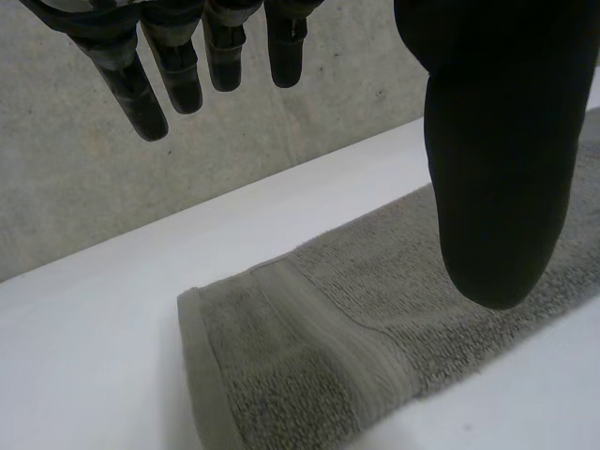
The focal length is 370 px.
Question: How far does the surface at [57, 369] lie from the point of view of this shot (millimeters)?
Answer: Approx. 303 mm.

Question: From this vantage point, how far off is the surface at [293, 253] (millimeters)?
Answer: Approx. 363 mm.

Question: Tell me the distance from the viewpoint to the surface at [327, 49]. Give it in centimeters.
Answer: Approx. 67.3 cm.

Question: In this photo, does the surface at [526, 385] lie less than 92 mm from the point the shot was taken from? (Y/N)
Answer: N.

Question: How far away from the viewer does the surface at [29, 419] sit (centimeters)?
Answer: Approx. 25.8 cm.

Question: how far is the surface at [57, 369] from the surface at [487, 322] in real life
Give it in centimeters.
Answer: Approx. 33.0 cm.

